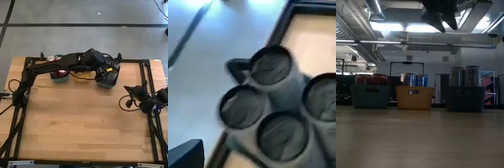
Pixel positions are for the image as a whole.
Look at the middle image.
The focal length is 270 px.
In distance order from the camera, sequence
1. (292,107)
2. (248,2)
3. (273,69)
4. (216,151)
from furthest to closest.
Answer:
(248,2)
(216,151)
(292,107)
(273,69)

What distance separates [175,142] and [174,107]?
24.9cm

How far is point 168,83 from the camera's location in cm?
183.8

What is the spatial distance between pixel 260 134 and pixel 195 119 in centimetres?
138.0

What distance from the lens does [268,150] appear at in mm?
251

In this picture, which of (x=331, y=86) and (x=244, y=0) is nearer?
(x=331, y=86)

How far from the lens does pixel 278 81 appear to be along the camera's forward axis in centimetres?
28.9

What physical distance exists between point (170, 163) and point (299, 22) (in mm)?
491

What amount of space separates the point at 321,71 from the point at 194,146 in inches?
15.22

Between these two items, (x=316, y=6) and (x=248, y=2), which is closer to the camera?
(x=316, y=6)

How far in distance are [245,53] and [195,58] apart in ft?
1.222

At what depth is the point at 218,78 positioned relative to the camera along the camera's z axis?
5.558 feet

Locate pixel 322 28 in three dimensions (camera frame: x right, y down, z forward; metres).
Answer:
(0.134, -0.104, 0.507)

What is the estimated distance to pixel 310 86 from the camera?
10.61 inches

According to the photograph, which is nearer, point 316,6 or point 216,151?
point 216,151

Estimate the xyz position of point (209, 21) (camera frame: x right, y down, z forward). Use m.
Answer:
(-0.307, -0.452, 2.020)

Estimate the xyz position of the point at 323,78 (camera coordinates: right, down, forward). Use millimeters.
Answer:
(72, -5, 268)

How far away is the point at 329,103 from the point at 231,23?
5.710 feet

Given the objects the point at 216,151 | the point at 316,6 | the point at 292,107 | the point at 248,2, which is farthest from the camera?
the point at 248,2

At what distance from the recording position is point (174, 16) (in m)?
2.212

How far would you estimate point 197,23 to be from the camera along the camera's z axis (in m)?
2.060

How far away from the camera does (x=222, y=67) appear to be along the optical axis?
68.27 inches

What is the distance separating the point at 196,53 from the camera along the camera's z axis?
6.216ft
